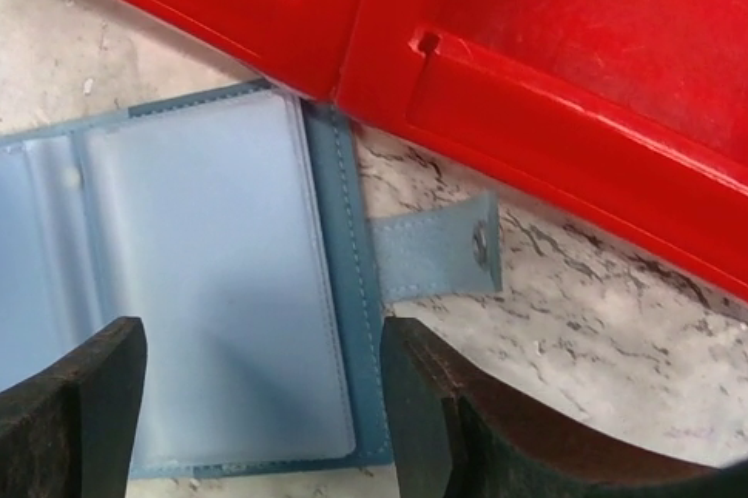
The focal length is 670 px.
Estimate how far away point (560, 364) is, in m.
0.168
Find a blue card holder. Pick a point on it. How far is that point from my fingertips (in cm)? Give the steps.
Where the fingertips would meet: at (264, 330), depth ≈ 14.9 cm
Blue card holder: at (165, 211), depth ≈ 18.4 cm
Forward = object depth − fingertip depth = 18.4 − 14.9 = 3.5 cm
Right of the fingertips ≈ -2.9 cm
Down from the fingertips ≈ -2.8 cm
Distance = √(forward² + right² + down²) = √(3.5² + (-2.9)² + (-2.8)²) = 5.3 cm
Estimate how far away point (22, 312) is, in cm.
19.5
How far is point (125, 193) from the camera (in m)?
0.186
